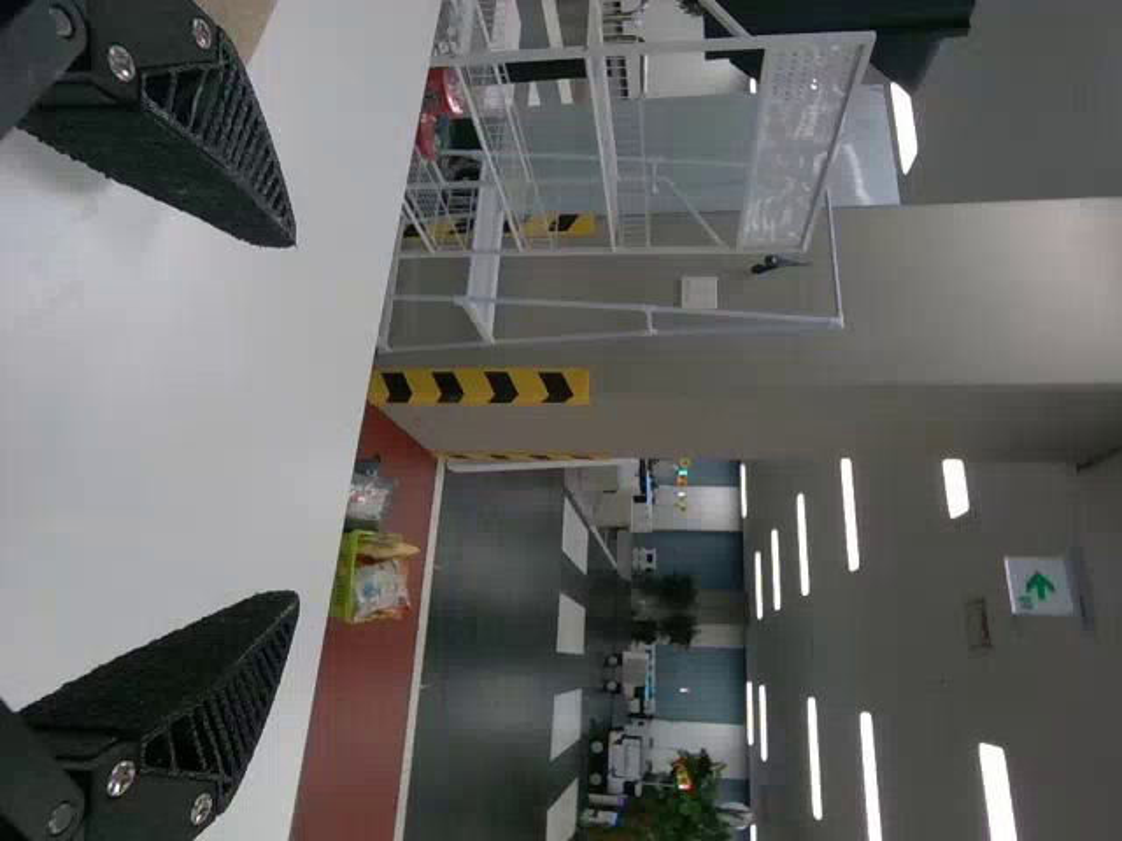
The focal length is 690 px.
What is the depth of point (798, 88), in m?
1.385
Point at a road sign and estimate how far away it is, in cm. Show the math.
Location: (1038, 579)
Edges: (1008, 586), (1070, 586)
Apparent size = 1070 − 1008 = 62 px
Physical size ≈ 23.1 cm
Depth = focal length × physical size ÷ apparent size = 690 × 23.1 ÷ 62 = 257.1 cm
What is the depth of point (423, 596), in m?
3.032
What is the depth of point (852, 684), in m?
6.140
